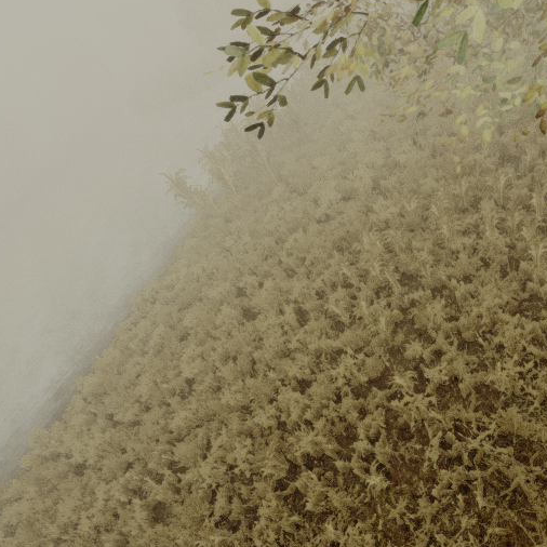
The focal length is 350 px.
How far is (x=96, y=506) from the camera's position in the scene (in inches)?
269

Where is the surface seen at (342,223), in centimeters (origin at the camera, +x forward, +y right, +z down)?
(849, 171, -121)

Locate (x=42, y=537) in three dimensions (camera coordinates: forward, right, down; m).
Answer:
(7.20, -4.77, 5.51)

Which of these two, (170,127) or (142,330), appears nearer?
(142,330)

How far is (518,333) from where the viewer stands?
431 cm

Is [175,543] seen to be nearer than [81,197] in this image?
Yes

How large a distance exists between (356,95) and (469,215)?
7.94 metres

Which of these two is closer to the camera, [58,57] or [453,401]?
[453,401]

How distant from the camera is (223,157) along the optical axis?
529 inches

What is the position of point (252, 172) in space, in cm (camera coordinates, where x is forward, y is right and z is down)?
(1359, -75, -380)

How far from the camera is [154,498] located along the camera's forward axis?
21.1ft

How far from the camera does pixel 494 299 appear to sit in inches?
190

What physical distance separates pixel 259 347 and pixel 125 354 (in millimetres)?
4677

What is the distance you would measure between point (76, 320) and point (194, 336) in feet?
27.8

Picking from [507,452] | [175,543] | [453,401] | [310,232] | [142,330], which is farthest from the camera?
[142,330]

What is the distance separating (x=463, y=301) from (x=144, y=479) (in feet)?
21.9

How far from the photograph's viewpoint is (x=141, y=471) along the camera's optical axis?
7044 mm

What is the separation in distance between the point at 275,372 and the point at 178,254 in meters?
6.90

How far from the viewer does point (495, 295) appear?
16.3ft

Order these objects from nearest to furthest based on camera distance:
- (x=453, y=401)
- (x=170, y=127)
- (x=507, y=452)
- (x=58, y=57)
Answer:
(x=507, y=452)
(x=453, y=401)
(x=170, y=127)
(x=58, y=57)

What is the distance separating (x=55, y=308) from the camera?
668 inches
